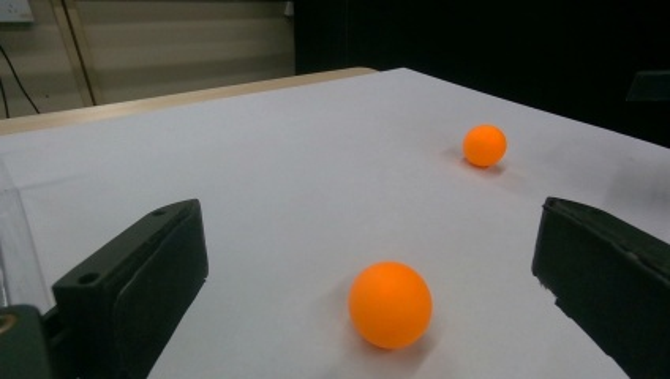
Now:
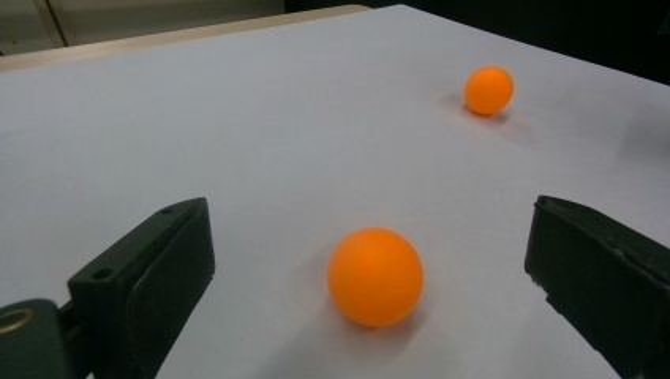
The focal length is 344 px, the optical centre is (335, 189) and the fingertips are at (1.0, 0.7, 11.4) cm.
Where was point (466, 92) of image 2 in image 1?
[465, 147]
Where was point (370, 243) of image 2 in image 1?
[386, 274]
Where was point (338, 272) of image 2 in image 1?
[358, 300]
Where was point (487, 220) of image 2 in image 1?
[489, 259]
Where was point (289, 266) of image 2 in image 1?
[312, 297]
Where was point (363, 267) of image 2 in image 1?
[380, 294]
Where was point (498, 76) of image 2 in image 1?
[493, 133]
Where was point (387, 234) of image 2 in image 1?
[400, 266]
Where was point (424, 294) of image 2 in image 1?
[433, 321]
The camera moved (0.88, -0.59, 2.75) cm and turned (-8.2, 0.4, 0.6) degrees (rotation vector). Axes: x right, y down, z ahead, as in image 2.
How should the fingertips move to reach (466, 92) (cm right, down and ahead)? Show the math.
Match in image 1: (465, 147)
Lens distortion: small
Corrected for the turn = (465, 147) rotated by (8.2, -0.4, -0.6) degrees = (465, 95)
Parallax in y = 95 - 92 = 3 px, too small to triangulate
Estimated depth ≈ 29.7 cm
Right of the camera ≈ 11.4 cm
Down from the camera ≈ -8.5 cm
From the fingertips = (right, down, depth) - fingertips = (11.4, -8.5, 29.7) - (1.0, 0.7, 11.4) = (10.4, -9.2, 18.3) cm
If I closed now, would that point be between the fingertips? no
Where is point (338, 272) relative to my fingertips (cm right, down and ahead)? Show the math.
Match in image 1: (358, 300)
Lens distortion: small
Corrected for the turn = (358, 300) rotated by (8.2, -0.4, -0.6) degrees = (356, 247)
Parallax in y = 247 - 272 = -25 px
Pixels from centre = 247 - 189 = 58 px
Depth = (focal length × move down - pixels from centre × move ahead) / parallax = (344 × (-0.59) - 58 × 2.75) / (-25) = (-202.96 - 159.5) / (-25) = -362.46 / (-25) = 14.5 cm
Right of the camera = (x - centre x) × depth / focal length = (338 - 335) × 14.5 / 344 = 0.1 cm
Down from the camera = (y - centre y) × depth / focal length = (272 - 189) × 14.5 / 344 = 3.5 cm
From the fingertips = (right, down, depth) - fingertips = (0.1, 3.5, 14.5) - (1.0, 0.7, 11.4) = (-0.9, 2.8, 3.1) cm
If I closed now, would that point be between the fingertips? no
